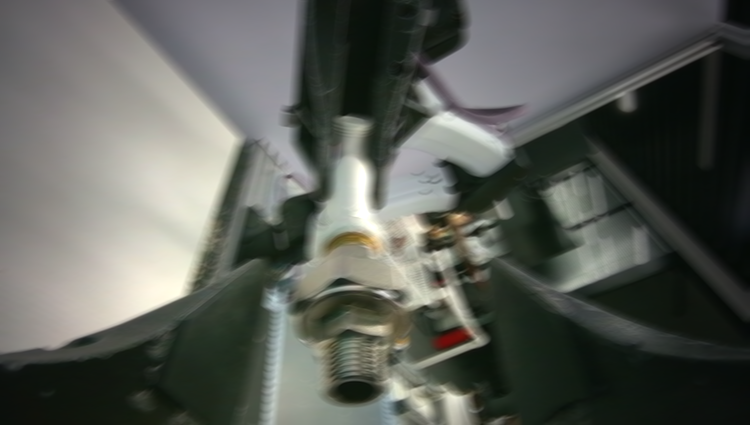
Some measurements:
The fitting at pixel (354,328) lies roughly 40 millimetres from the fingertips.
